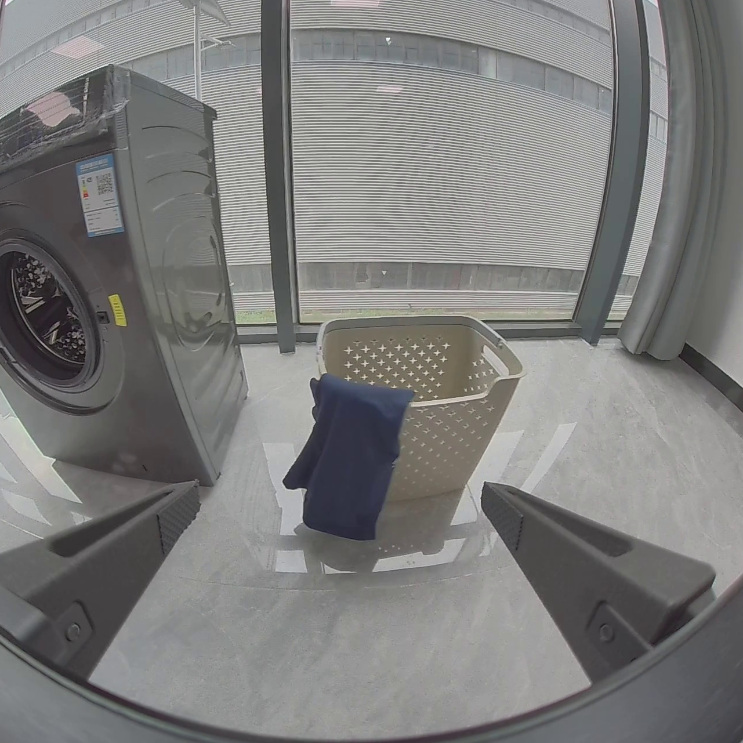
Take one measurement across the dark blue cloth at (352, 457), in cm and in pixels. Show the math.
Physical span: about 15.4 cm
Opposite edges: (305, 444), (392, 468)
Span in the image = sqrt((392 - 305)^2 + (468 - 444)^2) = 90 px
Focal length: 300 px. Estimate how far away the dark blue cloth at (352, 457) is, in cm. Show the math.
Distance = focal length * physical span / span in the image = 300 * 15.4 / 90 = 51.3 cm
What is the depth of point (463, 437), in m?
0.533
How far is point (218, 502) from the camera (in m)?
0.629
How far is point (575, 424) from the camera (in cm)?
79.8
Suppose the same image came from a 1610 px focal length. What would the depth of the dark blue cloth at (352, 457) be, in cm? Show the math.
Distance = focal length * physical span / span in the image = 1610 * 15.4 / 90 = 275.5 cm
